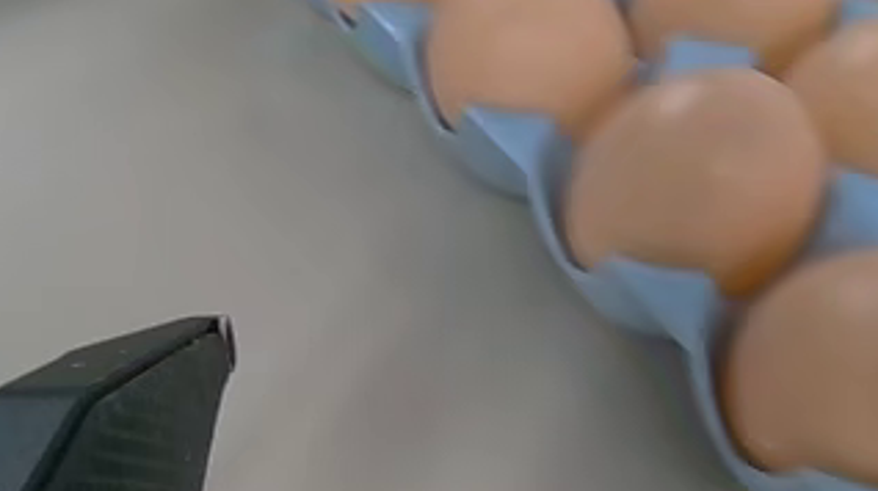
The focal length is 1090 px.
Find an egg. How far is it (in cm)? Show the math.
Pixel: (697, 177)
Edge pixels: (580, 152), (822, 198)
Size in the image = sqrt((822 - 580)^2 + (198 - 152)^2) = 246 px
Actual size: about 4.3 cm
Depth = focal length * actual size / size in the image = 1090 * 4.3 / 246 = 19.1 cm
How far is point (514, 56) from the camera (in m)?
0.208
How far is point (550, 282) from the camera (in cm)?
21.2
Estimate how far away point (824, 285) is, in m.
0.164
